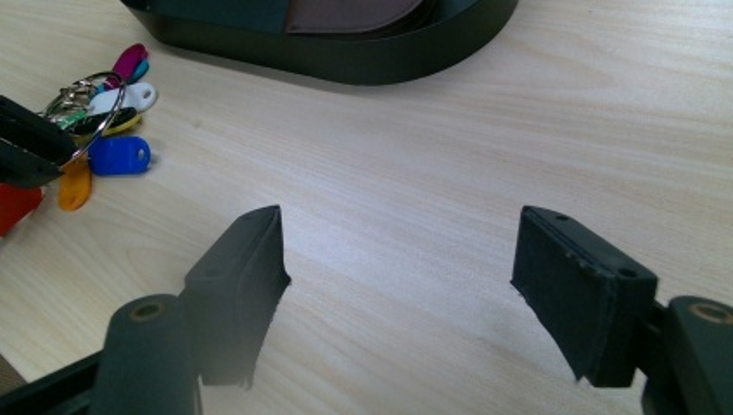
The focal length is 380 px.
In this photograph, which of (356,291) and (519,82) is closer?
(356,291)

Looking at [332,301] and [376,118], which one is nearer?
[332,301]

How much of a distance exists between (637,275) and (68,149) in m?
0.269

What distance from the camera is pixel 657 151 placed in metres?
0.152

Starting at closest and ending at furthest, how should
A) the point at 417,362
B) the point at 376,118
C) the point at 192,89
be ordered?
the point at 417,362
the point at 376,118
the point at 192,89

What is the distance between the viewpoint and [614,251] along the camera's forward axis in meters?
0.075

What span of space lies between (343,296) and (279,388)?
43 mm

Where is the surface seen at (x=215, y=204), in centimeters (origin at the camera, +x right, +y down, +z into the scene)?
(-7.8, -0.1, 19.5)

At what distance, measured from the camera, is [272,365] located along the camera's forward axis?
0.151m

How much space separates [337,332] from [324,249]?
0.121 ft

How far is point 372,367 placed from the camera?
0.142 m

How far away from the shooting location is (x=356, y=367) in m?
0.143

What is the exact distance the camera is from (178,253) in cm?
18.6

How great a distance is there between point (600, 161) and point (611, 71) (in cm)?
5.0

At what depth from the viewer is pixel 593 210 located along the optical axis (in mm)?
148

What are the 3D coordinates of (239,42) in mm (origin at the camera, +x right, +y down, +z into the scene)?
(-75, -98, 222)

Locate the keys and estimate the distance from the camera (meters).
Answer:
[94,121], 0.235 meters

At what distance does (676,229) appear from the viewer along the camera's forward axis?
0.453ft
